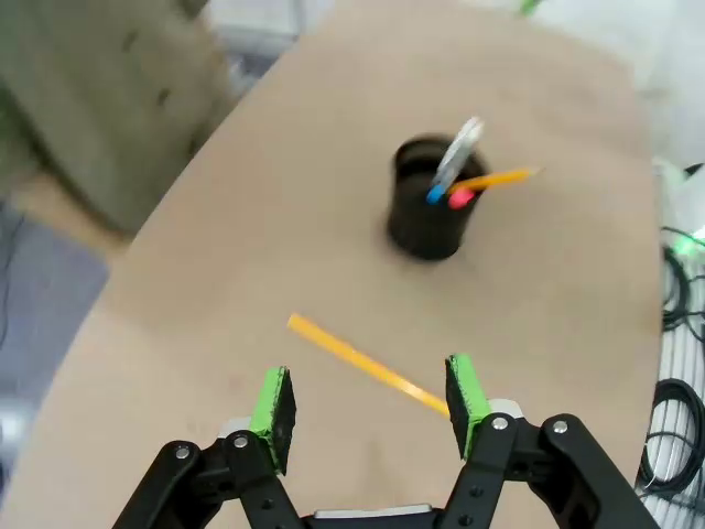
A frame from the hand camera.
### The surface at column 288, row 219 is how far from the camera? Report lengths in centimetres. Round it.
41 centimetres

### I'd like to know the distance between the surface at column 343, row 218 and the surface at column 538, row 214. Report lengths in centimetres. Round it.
22 centimetres

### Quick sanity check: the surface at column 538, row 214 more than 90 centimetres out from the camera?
No

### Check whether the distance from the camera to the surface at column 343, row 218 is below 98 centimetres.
Yes

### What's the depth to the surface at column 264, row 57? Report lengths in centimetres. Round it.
198 centimetres

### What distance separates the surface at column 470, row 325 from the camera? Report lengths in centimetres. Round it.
36 centimetres

